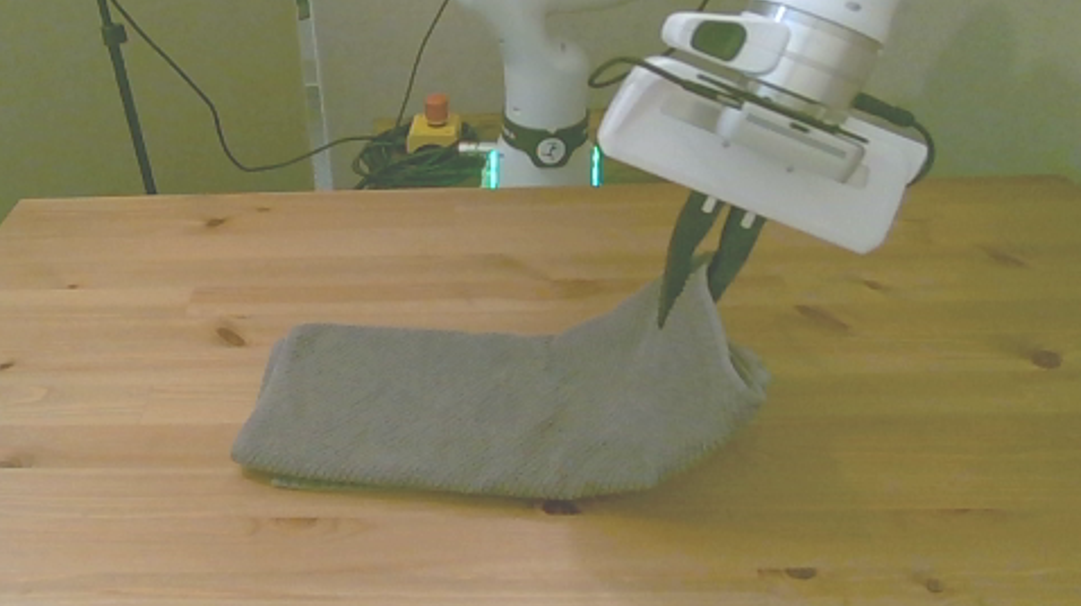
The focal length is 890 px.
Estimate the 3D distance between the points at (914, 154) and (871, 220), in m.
0.05
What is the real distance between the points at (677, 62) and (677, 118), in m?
0.04
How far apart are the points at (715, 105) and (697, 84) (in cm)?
1.9
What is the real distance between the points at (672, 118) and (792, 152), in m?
0.08
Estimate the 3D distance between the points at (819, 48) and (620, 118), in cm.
12.4
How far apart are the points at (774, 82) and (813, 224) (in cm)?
10.4
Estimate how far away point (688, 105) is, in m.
0.58
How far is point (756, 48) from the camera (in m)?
0.55
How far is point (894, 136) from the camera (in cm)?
56.9
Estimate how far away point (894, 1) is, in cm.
53.9
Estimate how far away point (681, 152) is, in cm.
58.7
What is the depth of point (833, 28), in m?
0.53
